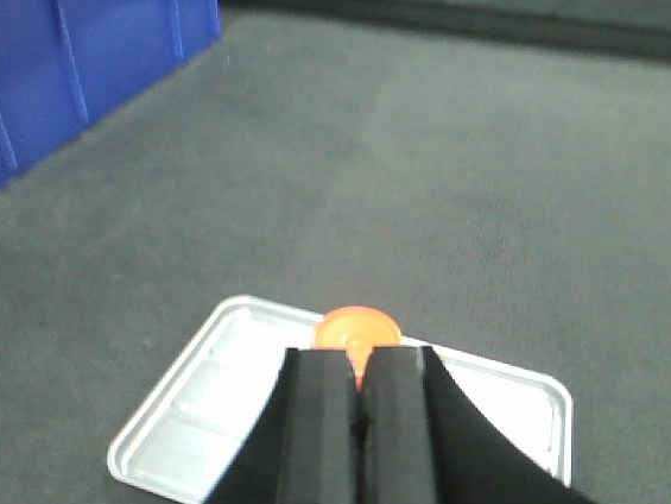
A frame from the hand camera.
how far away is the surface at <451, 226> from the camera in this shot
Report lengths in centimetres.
50.3 cm
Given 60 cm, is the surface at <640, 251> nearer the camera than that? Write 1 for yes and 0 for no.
1
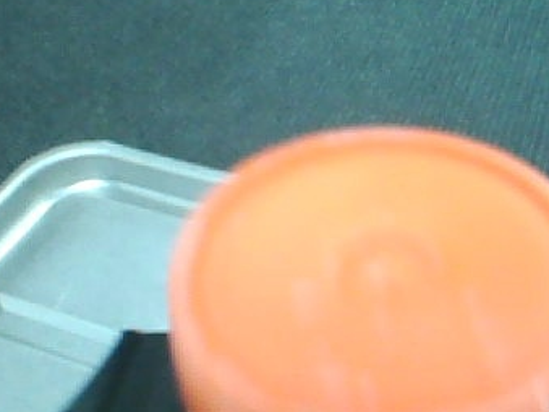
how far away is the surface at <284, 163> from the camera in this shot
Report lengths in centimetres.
9.4 cm
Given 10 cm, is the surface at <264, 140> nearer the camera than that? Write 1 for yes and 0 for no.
0
